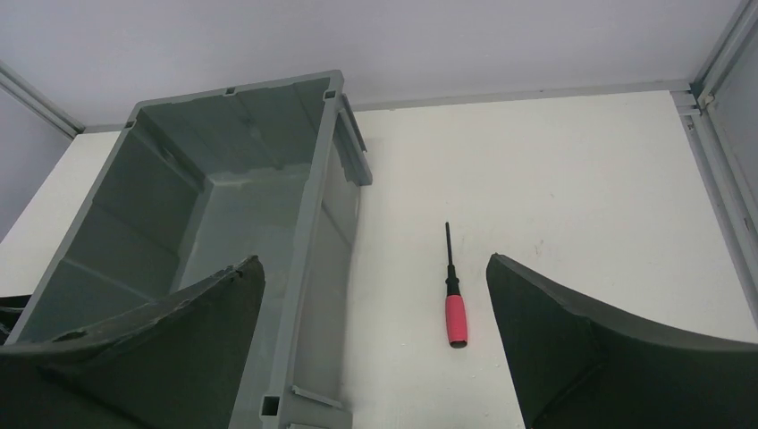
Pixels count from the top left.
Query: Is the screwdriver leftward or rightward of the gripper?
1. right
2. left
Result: 1. right
